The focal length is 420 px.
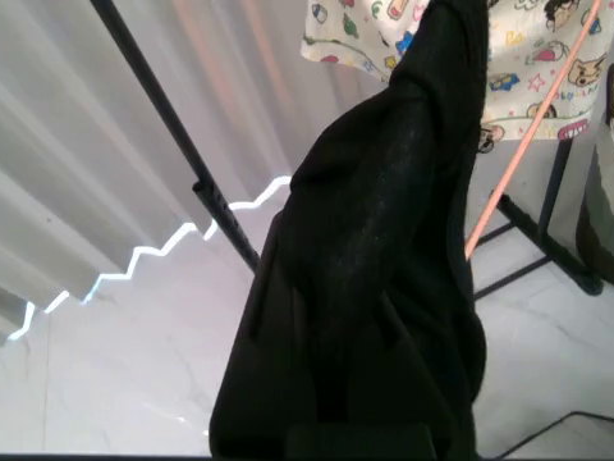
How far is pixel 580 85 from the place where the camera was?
2.046ft

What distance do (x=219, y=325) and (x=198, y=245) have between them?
1.092 ft

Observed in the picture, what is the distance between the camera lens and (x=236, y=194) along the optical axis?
145.6cm

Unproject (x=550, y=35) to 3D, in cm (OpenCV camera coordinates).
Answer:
(32.3, -26.0, 57.7)

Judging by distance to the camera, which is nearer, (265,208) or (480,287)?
(480,287)

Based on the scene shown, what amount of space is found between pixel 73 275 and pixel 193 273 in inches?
17.27

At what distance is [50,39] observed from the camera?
900 mm

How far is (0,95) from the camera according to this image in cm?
93.2

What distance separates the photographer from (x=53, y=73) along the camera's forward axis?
0.951 meters

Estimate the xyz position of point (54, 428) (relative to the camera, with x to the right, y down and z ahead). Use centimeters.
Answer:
(-80.2, 63.0, 123.3)

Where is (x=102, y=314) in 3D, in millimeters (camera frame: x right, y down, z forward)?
(-735, 303, 1425)

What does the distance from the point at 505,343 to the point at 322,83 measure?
2.927ft

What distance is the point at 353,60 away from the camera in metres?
0.782

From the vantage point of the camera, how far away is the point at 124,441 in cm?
117.2

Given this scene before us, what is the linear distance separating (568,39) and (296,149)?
93.5 cm

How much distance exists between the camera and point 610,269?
1.029 metres

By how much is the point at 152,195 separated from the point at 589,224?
3.986ft

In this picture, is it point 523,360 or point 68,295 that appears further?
point 68,295

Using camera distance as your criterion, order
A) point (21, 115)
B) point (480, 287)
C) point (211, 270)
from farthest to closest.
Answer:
point (211, 270) > point (480, 287) > point (21, 115)

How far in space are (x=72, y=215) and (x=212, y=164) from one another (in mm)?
476

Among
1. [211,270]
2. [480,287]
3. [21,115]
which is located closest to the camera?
[21,115]

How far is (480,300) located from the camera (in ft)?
3.819

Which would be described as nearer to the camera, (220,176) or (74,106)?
(74,106)
